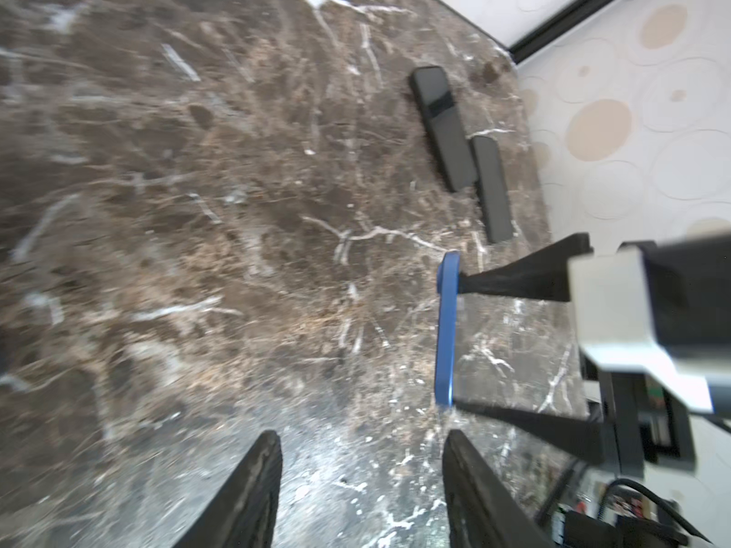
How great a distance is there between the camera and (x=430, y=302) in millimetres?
346

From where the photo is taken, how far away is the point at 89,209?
168mm

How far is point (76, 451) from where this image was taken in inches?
5.98

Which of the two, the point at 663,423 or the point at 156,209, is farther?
the point at 156,209

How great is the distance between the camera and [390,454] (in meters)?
0.280

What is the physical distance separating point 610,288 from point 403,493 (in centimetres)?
26.4

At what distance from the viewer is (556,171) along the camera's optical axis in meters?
0.661

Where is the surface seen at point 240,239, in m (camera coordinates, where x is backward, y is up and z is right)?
(-0.220, 0.023, -0.090)

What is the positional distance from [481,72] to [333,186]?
407 millimetres

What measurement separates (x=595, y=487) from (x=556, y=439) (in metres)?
0.557

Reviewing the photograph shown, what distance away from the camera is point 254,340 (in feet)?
0.709

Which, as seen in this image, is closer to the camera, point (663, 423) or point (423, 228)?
point (663, 423)

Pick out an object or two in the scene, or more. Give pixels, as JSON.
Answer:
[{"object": "phone", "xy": [445, 332]}]

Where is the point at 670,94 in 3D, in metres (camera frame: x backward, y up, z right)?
(-0.530, 0.285, 0.518)

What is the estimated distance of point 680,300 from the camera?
0.086 metres

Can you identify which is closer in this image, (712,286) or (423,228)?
(712,286)

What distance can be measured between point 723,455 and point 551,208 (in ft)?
1.602

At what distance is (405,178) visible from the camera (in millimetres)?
351
